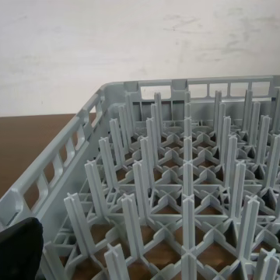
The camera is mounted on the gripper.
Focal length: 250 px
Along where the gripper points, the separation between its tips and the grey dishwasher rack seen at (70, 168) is 22 centimeters.
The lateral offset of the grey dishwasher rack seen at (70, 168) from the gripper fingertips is 12 centimeters left.
